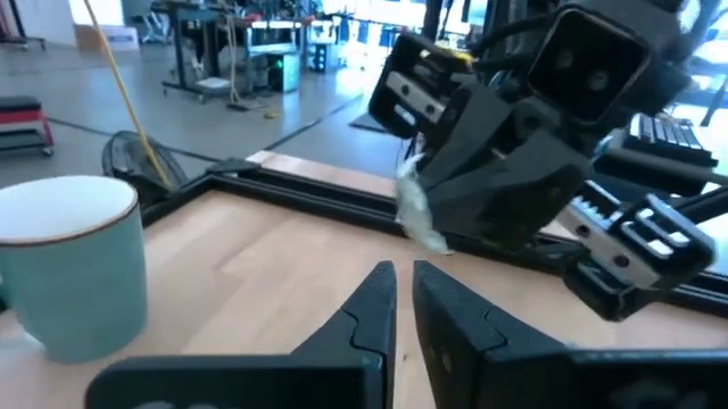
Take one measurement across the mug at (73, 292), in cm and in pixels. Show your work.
Real size ≈ 13.7 cm
Opposite edges: (73, 176), (73, 361)
Size in the image = 361 - 176 = 185 px
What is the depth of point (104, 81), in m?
4.14
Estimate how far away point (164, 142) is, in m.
2.86
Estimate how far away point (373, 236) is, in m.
0.47
